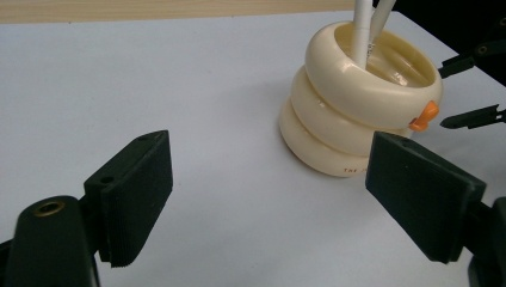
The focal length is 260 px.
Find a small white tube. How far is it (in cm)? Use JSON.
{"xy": [363, 29], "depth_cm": 19.9}
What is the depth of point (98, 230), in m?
0.068
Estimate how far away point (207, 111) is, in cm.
24.8
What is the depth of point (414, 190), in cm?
8.1
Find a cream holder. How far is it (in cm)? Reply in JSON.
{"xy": [349, 102], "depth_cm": 17.1}
